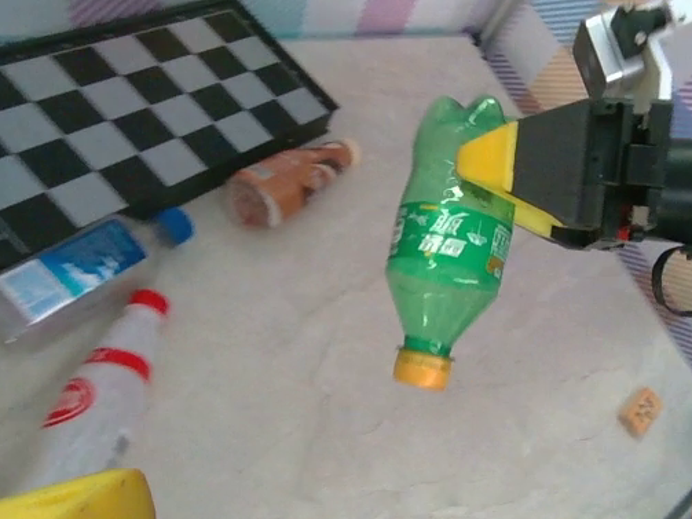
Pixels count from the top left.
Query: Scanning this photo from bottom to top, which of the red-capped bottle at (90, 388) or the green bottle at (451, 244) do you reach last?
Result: The green bottle.
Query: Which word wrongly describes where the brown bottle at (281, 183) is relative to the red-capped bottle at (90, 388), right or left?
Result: Left.
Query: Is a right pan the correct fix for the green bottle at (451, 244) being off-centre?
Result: Yes.
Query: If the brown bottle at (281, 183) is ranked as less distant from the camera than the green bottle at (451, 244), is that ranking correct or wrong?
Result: Wrong.
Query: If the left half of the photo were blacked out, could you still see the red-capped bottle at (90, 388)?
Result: No.
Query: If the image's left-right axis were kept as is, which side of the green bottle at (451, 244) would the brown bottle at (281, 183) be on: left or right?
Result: Left.
